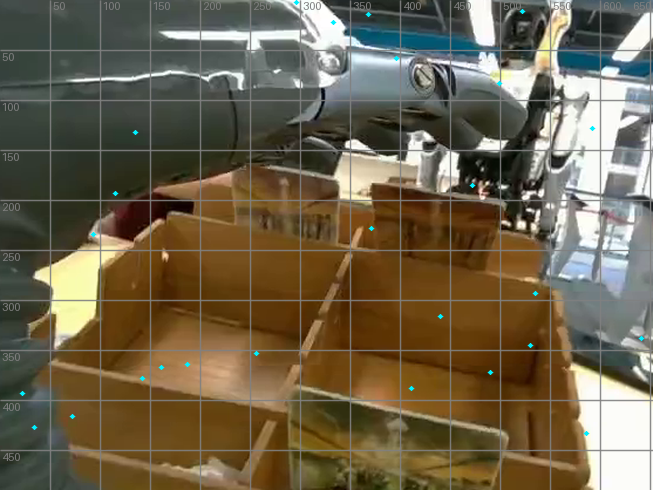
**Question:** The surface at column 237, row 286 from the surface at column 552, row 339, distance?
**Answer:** 15.2 cm.

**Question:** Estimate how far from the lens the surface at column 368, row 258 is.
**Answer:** 23.8 cm.

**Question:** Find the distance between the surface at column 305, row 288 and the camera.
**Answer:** 25.0 cm.

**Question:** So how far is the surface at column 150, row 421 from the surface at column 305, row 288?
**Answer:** 9.8 cm.

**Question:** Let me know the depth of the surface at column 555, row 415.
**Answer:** 17.4 cm.

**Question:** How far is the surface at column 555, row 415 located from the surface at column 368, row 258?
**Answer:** 10.6 cm.

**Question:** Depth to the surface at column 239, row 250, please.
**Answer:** 25.4 cm.

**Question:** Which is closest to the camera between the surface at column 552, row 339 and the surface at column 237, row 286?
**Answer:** The surface at column 552, row 339.

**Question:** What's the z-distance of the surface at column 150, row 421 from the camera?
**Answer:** 17.3 cm.

